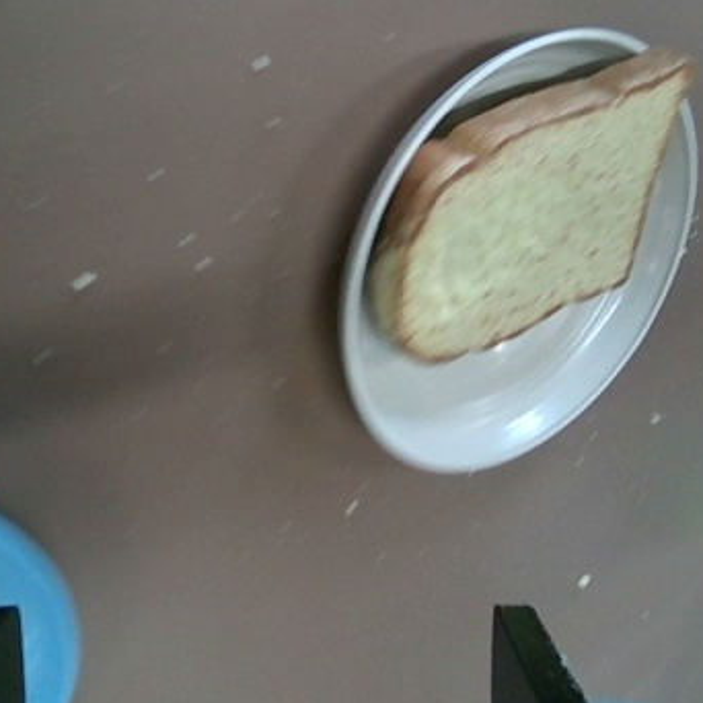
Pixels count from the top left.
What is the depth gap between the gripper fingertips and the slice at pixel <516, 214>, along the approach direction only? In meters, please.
0.158 meters from the fingertips.
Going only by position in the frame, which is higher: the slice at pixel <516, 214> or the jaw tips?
The slice at pixel <516, 214> is higher in the frame.
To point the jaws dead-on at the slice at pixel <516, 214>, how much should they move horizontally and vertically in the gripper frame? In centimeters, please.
It's 9.1 centimeters to the right and 9.1 centimeters up in the gripper's frame.
